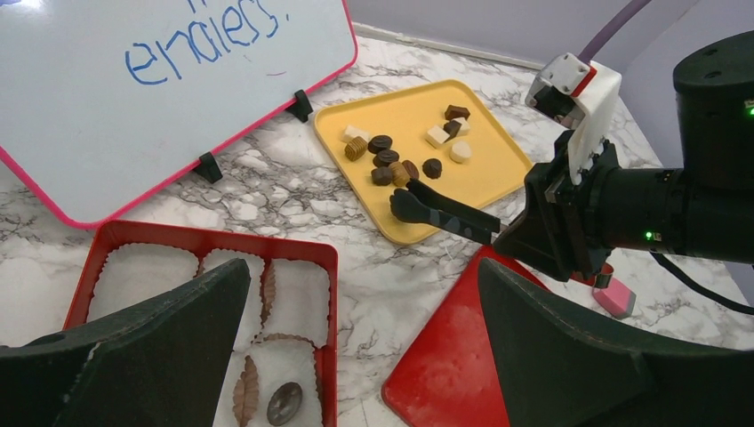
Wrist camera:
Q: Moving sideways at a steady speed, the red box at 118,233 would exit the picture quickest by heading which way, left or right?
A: Left
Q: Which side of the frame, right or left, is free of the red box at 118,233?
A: Right
